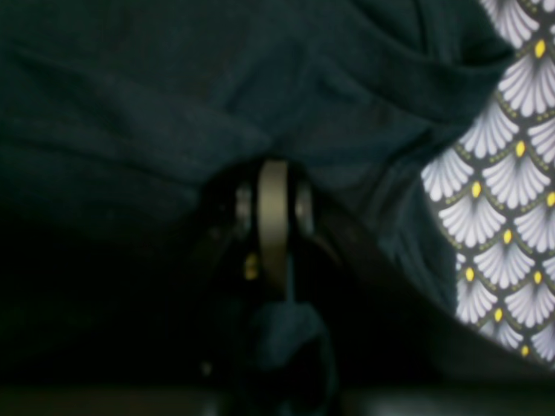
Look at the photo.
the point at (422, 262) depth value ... 13.7 cm
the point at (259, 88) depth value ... 10.0 cm
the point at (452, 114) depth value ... 11.3 cm
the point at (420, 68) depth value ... 10.6 cm
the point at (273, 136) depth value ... 10.6 cm
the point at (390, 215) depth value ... 11.9 cm
